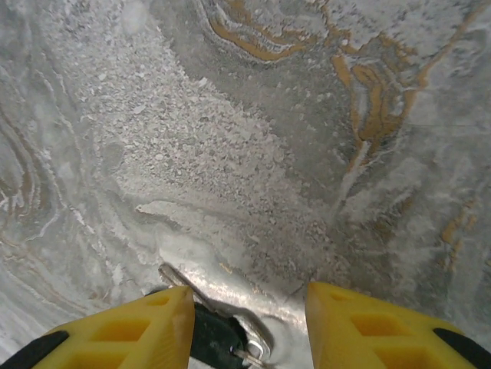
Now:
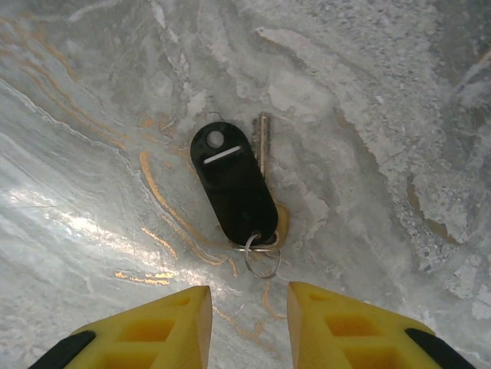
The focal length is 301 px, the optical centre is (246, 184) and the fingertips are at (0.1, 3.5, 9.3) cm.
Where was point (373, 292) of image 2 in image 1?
out of view
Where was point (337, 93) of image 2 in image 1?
[214, 242]
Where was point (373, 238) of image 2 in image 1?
out of view
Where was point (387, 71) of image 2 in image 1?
[252, 210]
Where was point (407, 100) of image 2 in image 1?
[284, 232]
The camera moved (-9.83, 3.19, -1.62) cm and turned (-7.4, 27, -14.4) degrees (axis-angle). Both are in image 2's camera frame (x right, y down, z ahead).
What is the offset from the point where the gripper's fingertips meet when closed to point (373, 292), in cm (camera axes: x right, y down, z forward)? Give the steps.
In image 1: out of view, so can't triangulate
Depth by eye ~ 12.8 cm
Right of the camera = (x - centre x) * depth / focal length = (373 - 246) * 12.8 / 301 = 5.4 cm
Down from the camera = (y - centre y) * depth / focal length = (292 - 184) * 12.8 / 301 = 4.6 cm
Offset = (right, down, depth) - fingertips = (5.4, 4.6, 12.8) - (0.1, 3.5, 9.3) = (5.3, 1.1, 3.5) cm
Is that point where the fingertips would close? no
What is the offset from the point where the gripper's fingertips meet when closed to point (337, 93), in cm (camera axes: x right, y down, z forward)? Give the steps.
In image 1: (214, 242)
Lens distortion: small
Without the rotation = (214, 242) rotated by (7.4, -27, 14.4) degrees = (42, 178)
Parallax in x = 42 - 337 = -295 px
Pixels from centre = 42 - 246 = -204 px
Depth = (focal length * move right - pixels from centre * move ahead) / parallax = (301 * (-9.83) - (-204) * (-1.62)) / (-295) = (-2958.83 - 330.48) / (-295) = -3289.31 / (-295) = 11.2 cm
Right of the camera = (x - centre x) * depth / focal length = (337 - 246) * 11.2 / 301 = 3.4 cm
Down from the camera = (y - centre y) * depth / focal length = (93 - 184) * 11.2 / 301 = -3.4 cm
Offset = (right, down, depth) - fingertips = (3.4, -3.4, 11.2) - (0.1, 3.5, 9.3) = (3.3, -6.9, 1.9) cm
Is that point where the fingertips would close? no
